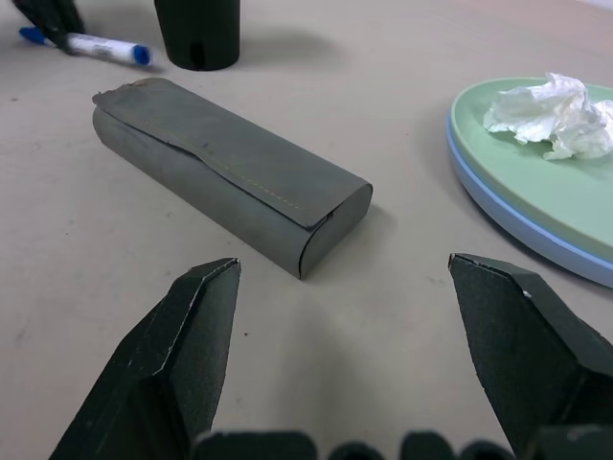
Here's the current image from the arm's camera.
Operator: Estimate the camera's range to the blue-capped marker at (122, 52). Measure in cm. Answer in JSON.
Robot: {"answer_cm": 27.6}
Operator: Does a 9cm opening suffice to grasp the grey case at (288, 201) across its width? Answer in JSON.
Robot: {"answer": true}
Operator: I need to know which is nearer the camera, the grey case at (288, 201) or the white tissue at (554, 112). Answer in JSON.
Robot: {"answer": "grey case"}
